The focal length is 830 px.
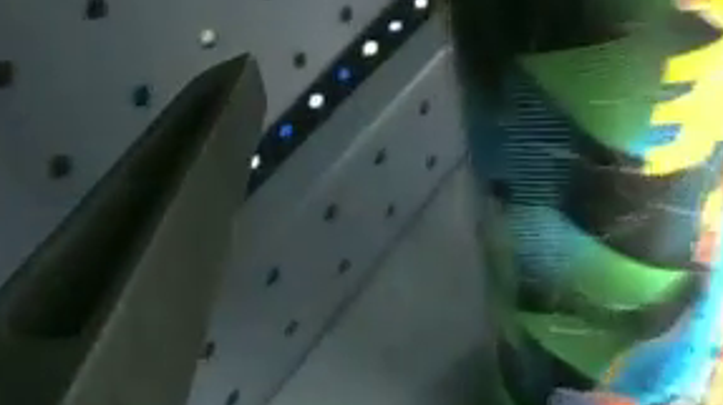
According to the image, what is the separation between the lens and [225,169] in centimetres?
11.9

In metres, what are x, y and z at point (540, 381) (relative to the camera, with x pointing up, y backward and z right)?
(-0.038, -0.178, 0.038)

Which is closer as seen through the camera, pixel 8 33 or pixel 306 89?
pixel 8 33

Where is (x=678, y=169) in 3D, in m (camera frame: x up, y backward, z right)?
(0.005, -0.125, 0.050)

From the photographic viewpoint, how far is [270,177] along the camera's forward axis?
236 millimetres

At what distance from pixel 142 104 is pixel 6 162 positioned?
1.26 inches

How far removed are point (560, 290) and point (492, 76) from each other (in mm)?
48

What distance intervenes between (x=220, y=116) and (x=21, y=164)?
77 mm

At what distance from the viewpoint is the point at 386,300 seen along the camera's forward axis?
0.896ft

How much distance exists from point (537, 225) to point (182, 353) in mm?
63

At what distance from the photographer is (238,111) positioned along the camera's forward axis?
12.3 centimetres

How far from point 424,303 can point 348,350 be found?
2.8 centimetres

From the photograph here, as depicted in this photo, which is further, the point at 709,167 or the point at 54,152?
the point at 54,152

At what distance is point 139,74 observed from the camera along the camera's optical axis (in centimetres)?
19.3

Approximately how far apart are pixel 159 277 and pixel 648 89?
0.068 m

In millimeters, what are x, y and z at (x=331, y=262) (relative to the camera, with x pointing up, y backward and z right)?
(-18, -261, -8)

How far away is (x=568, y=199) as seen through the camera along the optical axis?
133mm

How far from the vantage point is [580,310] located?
15.3cm

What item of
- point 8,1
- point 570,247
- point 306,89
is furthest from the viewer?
point 306,89

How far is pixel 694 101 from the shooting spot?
11.5 centimetres

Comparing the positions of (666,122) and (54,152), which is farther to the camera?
(54,152)

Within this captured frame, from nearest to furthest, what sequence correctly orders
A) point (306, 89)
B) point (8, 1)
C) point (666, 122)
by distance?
1. point (666, 122)
2. point (8, 1)
3. point (306, 89)

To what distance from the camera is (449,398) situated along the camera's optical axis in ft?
0.811
